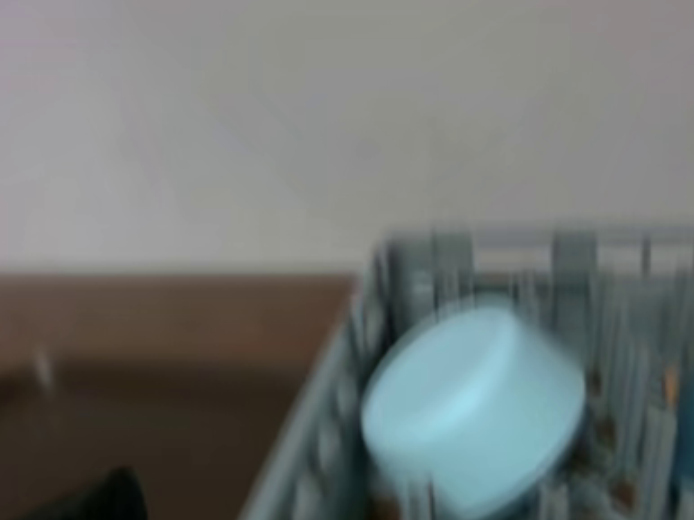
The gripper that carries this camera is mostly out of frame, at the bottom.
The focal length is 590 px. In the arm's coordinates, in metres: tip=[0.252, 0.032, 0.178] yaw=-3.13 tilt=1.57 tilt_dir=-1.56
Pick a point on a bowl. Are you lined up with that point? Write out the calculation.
Bowl: pixel (475, 400)
Spot straight below the gripper: below the image
Offset right in the image ≈ 0.018 m
Offset up in the image ≈ 0.138 m
Image right, in the arm's axes = (cos(yaw), sin(yaw)) = (cos(-3.13), sin(-3.13)) = (-1.000, -0.012)
Image up, in the arm's axes = (-sin(yaw), cos(yaw)) = (0.012, -1.000)
Move = offset right · image right + offset up · image up = 0.018 · (-1.000, -0.012) + 0.138 · (0.012, -1.000) = (-0.016, -0.138) m
Goal = tip + move = (0.252, 0.032) + (-0.016, -0.138) = (0.236, -0.106) m
Length of the move = √((-0.016)² + (-0.138)²) = 0.139 m
Lined up (within 0.02 m)? 0.139 ≥ 0.02, so no
